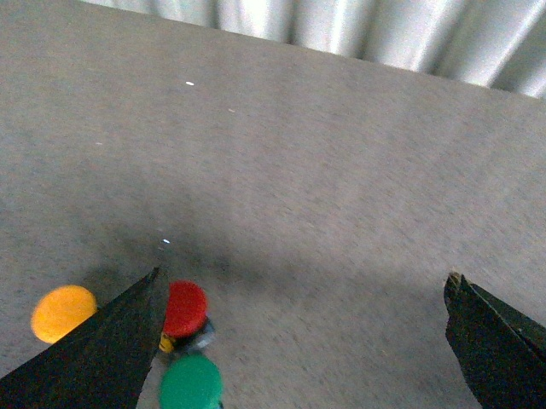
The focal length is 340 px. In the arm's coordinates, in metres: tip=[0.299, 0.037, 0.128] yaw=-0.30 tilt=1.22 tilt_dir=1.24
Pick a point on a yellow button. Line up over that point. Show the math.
Yellow button: pixel (69, 304)
Where the gripper would land: (252, 400)
Offset right in the image ≈ -0.125 m
Offset up in the image ≈ 0.043 m
Image right, in the arm's axes = (cos(yaw), sin(yaw)) = (cos(-0.30), sin(-0.30)) = (0.955, -0.296)
Image up, in the arm's axes = (-sin(yaw), cos(yaw)) = (0.296, 0.955)
Move = offset right · image right + offset up · image up = -0.125 · (0.955, -0.296) + 0.043 · (0.296, 0.955) = (-0.107, 0.078) m
Target = tip + move = (0.299, 0.037) + (-0.107, 0.078) = (0.192, 0.115) m
Length of the move = √((-0.107)² + 0.078²) = 0.132 m
Lined up before moving (within 0.02 m)? 0.132 ≥ 0.02, so no
